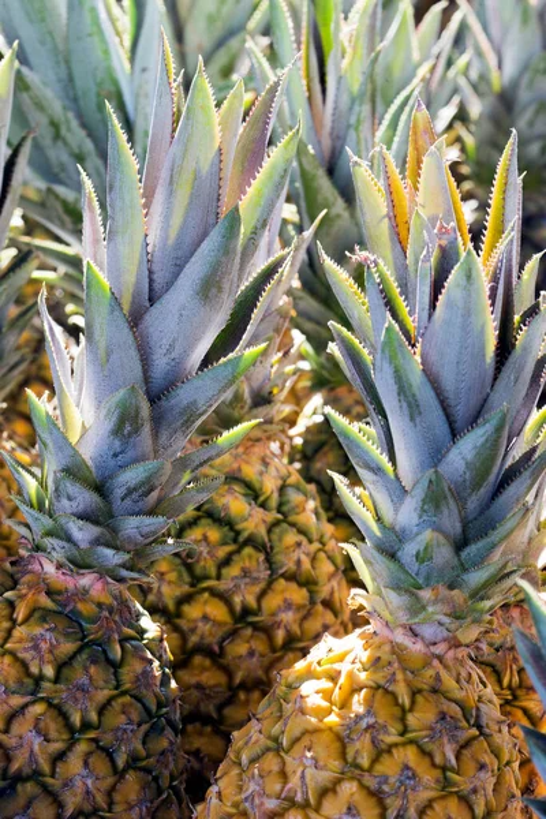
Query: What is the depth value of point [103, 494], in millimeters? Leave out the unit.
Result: 653
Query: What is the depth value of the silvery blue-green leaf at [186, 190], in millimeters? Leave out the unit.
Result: 631
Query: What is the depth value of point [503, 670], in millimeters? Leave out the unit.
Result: 744
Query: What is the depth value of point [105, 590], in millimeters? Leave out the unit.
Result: 671
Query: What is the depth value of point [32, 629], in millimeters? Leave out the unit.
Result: 654
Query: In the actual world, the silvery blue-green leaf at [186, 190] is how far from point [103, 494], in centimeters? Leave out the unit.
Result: 13.5
